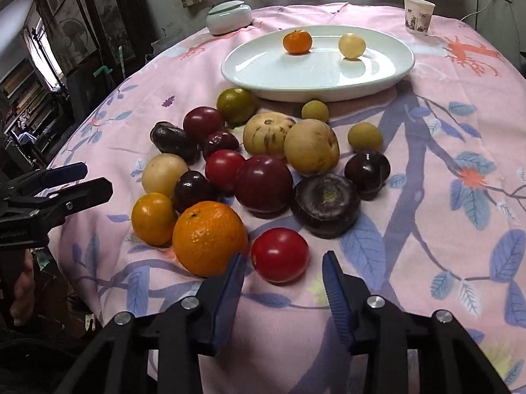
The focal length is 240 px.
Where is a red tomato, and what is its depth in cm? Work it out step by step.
Pixel: (279, 255)
Edges: (259, 273), (301, 236)
Size in pixels = √((301 - 259)² + (273 - 236)²) = 56 px
Real size ≈ 3.0 cm
Depth = focal length × real size / size in pixels = 240 × 3.0 / 56 = 12.9 cm
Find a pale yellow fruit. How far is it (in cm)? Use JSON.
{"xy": [310, 144], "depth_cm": 15.1}
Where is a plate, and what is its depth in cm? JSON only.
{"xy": [259, 66], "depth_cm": 30.7}
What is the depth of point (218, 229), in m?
0.124
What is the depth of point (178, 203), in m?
0.158
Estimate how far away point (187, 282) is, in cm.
11.8
